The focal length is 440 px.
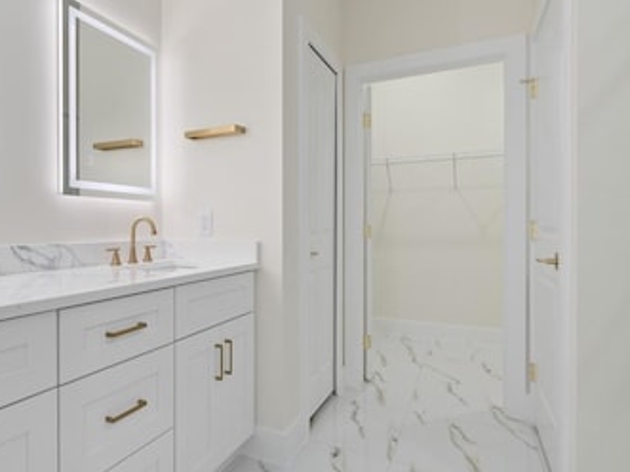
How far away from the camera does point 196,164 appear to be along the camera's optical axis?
7.05ft

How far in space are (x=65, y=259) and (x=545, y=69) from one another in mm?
2392

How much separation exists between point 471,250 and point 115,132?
3292 mm

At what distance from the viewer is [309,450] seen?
2241 millimetres

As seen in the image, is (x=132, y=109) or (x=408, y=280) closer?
(x=132, y=109)

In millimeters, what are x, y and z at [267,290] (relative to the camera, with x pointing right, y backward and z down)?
(-245, -2051, 242)

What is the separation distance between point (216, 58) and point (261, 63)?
11.0 inches

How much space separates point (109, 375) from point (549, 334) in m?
1.95

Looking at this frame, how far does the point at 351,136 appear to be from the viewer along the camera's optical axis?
2982 millimetres

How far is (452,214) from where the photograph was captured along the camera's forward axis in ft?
14.1

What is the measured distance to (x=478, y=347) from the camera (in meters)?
4.15

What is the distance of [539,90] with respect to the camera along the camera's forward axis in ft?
8.22

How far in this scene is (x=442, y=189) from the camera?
433cm

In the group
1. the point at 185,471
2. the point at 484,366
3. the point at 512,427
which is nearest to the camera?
the point at 185,471

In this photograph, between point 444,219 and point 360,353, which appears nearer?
point 360,353

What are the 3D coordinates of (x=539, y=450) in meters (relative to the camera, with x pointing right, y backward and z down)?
(1.02, -2.46, 1.01)

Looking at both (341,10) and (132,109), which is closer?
(132,109)

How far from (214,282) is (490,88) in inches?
138

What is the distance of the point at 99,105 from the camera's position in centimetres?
181

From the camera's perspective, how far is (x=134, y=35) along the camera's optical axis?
2.00 m

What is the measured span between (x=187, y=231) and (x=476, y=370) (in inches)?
96.7

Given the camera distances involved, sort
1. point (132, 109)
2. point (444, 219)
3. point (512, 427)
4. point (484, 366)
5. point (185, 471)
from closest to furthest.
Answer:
point (185, 471), point (132, 109), point (512, 427), point (484, 366), point (444, 219)

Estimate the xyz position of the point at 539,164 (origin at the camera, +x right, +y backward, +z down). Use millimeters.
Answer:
(1097, -2510, -380)
